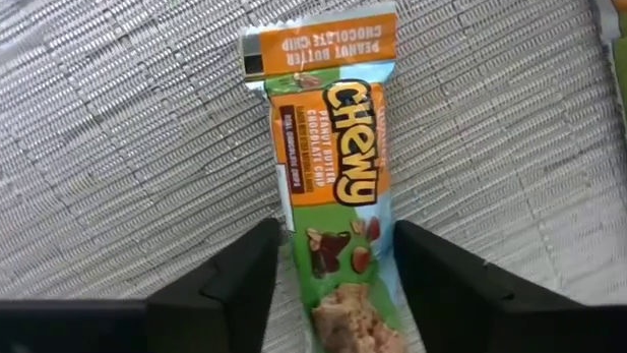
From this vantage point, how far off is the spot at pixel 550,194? 0.11 m
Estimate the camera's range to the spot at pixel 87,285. 0.11 m
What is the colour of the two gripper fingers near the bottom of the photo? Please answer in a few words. Black
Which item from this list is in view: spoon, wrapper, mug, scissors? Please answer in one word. Wrapper
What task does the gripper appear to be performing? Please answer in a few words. Grasping a packaged snack bar
